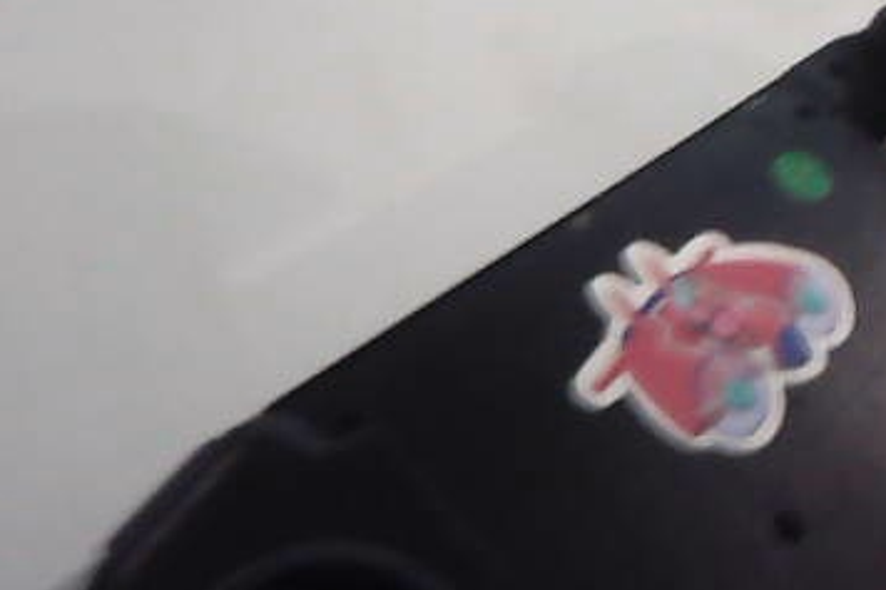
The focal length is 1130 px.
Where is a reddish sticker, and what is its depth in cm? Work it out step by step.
Pixel: (715, 324)
Edge pixels: (604, 320), (824, 364)
Size in pixels = √((824 − 604)² + (364 − 320)²) = 224 px
Physical size ≈ 3.5 cm
Depth = focal length × physical size / size in pixels = 1130 × 3.5 / 224 = 17.7 cm
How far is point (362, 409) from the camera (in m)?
0.143
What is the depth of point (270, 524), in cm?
12.5
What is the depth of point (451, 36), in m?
0.219
